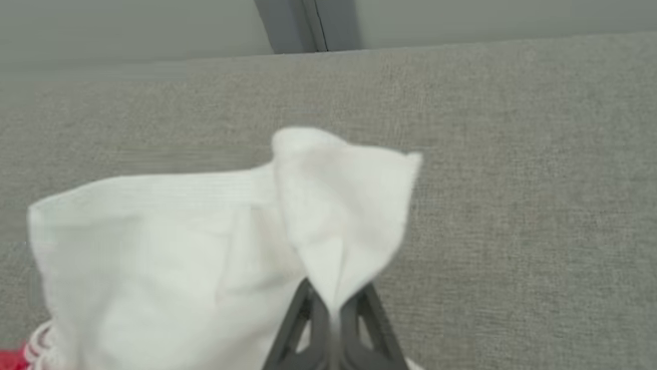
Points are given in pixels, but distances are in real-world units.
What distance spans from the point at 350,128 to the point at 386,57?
0.182 feet

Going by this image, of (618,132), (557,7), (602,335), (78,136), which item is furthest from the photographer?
(557,7)

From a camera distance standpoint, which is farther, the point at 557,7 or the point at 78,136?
the point at 557,7

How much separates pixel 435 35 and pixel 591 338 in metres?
0.464

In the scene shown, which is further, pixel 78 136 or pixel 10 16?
pixel 10 16

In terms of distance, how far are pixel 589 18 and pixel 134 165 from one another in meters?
0.477

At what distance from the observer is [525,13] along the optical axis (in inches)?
21.05

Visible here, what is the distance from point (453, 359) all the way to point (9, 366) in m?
0.169

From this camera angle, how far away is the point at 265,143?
247mm

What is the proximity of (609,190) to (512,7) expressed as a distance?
0.386 meters

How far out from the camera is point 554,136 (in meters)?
0.221

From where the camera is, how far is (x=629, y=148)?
0.689 ft

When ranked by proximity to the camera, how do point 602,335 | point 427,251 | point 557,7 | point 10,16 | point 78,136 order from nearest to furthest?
point 602,335 < point 427,251 < point 78,136 < point 557,7 < point 10,16

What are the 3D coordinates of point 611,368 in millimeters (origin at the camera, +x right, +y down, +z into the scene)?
(94, 61, 159)

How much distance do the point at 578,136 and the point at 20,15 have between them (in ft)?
2.286

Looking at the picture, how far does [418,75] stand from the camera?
0.261 meters

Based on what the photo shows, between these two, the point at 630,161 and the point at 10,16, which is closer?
the point at 630,161

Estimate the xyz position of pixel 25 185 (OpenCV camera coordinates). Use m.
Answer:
(-0.162, 0.000, 0.260)

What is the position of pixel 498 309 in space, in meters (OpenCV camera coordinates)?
(0.061, 0.045, 0.177)

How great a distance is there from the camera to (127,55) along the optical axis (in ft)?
2.204

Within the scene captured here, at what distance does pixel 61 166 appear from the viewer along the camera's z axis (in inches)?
10.38

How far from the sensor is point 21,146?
28.1 centimetres

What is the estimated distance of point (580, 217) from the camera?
0.194m
